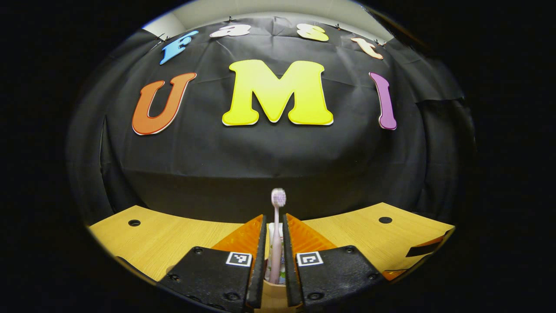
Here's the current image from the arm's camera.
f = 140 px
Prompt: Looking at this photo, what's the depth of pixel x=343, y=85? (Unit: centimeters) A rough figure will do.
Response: Depth: 43 cm.

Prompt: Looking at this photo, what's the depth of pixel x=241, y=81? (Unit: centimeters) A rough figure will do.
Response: Depth: 39 cm.

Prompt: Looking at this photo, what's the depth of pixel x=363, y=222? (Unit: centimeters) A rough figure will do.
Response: Depth: 35 cm.

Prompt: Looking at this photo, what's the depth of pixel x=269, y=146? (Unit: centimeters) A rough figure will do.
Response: Depth: 40 cm.

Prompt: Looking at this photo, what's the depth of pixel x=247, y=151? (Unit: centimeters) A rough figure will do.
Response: Depth: 39 cm.

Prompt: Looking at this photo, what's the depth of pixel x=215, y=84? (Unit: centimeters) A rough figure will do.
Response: Depth: 39 cm.

